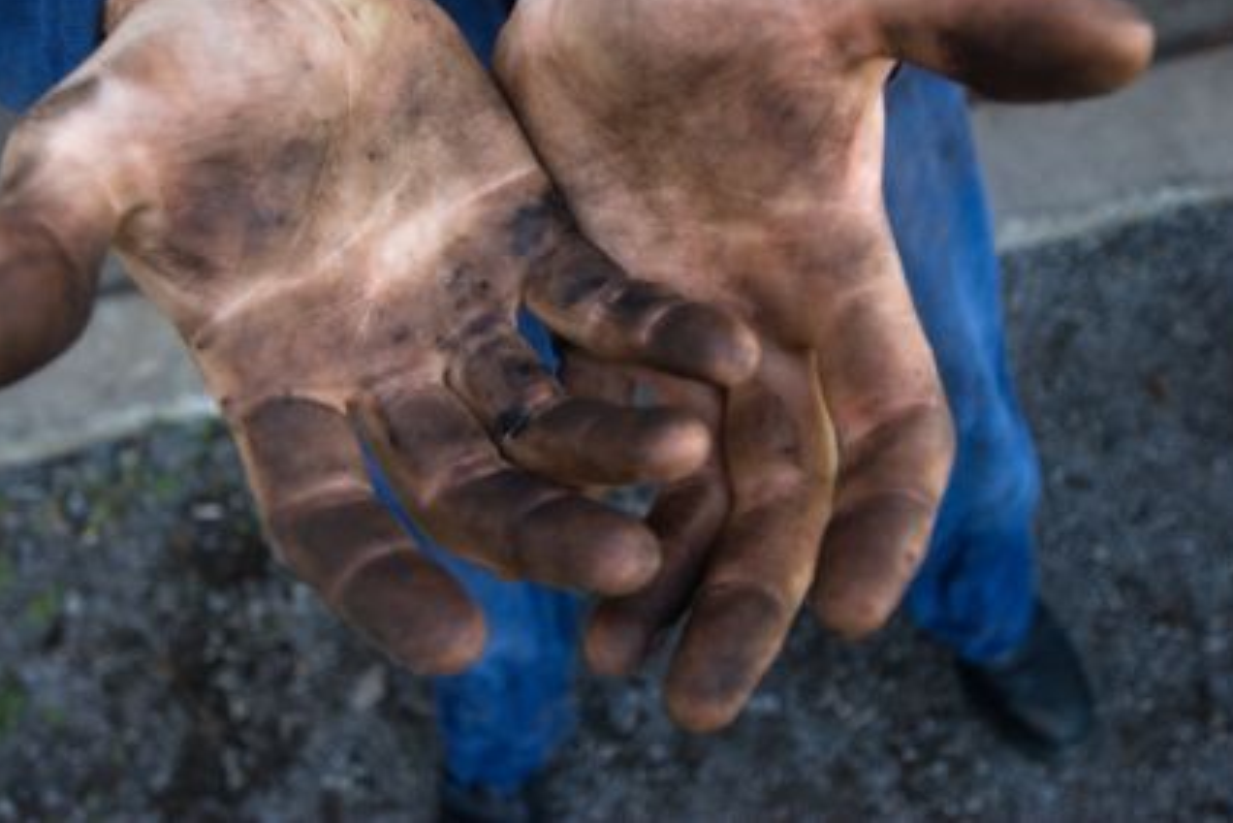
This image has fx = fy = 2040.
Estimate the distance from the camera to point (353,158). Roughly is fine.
1.5 metres
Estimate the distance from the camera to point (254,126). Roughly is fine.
1.4 metres
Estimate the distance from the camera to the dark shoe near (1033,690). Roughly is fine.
2.2 metres
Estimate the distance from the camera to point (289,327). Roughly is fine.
1.5 metres
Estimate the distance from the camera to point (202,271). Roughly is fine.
1.4 metres
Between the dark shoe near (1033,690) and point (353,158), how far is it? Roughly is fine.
1.1 metres
